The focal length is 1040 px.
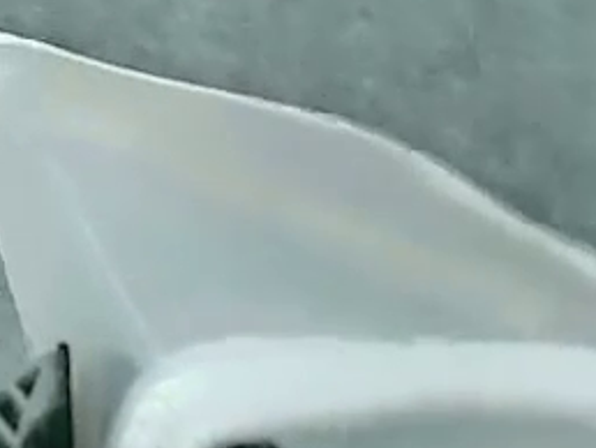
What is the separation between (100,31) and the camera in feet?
0.99

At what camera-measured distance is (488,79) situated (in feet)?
1.06

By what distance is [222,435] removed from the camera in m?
0.11

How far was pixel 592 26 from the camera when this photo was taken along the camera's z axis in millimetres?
334

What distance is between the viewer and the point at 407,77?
0.32 m

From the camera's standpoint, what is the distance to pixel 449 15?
0.33 metres

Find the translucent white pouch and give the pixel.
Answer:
(375,308)

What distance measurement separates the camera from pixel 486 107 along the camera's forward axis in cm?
32.0
